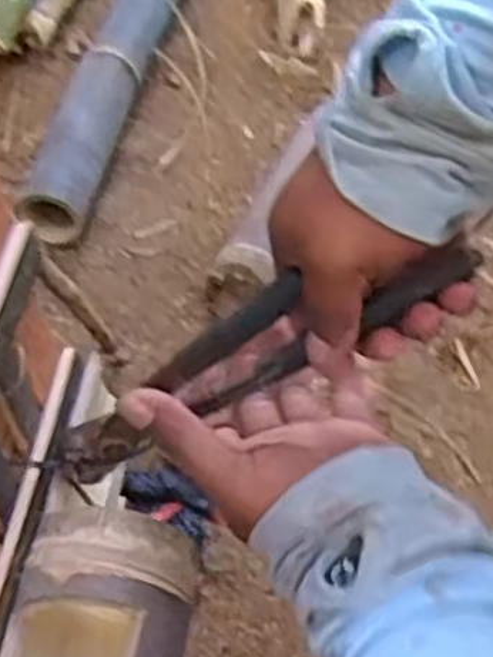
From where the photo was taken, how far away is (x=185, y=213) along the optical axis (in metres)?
1.250

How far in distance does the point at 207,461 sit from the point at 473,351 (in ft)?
2.278

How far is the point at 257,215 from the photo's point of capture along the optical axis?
1152mm

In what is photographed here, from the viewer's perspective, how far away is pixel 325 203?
1.220ft

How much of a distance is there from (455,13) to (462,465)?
2.223ft

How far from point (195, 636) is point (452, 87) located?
624mm

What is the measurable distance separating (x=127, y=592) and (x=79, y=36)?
1.257m

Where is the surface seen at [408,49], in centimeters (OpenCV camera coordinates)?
(5.6, -9.7, 34.2)

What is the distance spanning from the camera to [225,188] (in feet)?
4.200

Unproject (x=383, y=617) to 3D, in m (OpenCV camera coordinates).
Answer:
(0.052, 0.109, 0.357)

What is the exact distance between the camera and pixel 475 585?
0.371 m

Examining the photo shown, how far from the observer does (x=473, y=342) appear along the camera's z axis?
1067 millimetres

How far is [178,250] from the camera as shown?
47.37 inches

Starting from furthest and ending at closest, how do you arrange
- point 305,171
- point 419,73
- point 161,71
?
point 161,71 → point 305,171 → point 419,73

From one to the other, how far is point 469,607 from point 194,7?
136.6 centimetres

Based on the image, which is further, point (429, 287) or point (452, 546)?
point (429, 287)

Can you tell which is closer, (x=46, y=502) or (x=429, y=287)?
(x=429, y=287)

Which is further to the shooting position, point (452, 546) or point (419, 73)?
point (452, 546)

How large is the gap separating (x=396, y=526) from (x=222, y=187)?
0.937 metres

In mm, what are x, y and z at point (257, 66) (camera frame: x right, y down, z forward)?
(17, -387, 1467)

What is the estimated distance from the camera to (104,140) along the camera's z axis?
49.81 inches

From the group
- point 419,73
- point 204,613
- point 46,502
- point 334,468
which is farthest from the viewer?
point 204,613

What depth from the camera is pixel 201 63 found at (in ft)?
4.852
